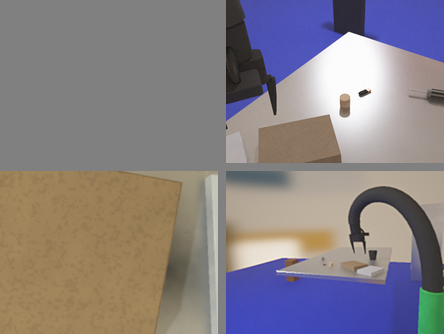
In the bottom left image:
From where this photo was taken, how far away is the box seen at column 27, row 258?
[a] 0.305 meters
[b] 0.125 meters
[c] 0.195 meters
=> [c]
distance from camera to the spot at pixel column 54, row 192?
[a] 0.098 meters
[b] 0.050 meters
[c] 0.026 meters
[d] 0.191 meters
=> [d]
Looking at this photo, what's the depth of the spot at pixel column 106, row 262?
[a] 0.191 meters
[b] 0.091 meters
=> [a]
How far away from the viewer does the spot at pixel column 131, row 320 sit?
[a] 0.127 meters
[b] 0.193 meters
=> [b]
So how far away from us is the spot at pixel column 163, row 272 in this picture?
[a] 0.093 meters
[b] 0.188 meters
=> [b]
